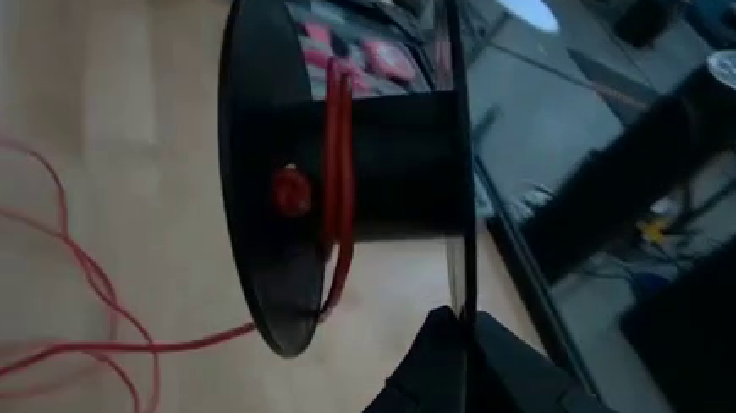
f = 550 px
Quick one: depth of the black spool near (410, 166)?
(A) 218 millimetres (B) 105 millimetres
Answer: B
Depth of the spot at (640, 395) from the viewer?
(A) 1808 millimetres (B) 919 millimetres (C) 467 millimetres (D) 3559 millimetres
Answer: A
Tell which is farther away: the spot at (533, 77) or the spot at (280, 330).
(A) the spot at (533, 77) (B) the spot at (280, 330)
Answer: A
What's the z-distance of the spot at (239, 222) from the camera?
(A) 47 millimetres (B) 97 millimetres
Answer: B
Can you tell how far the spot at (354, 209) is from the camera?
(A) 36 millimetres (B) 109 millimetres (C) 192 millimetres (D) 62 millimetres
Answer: B
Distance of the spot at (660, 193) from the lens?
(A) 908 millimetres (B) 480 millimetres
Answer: A
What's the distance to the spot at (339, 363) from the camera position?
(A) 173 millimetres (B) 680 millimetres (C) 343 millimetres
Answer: C
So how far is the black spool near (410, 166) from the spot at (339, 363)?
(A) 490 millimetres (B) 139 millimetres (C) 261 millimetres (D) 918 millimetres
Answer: C
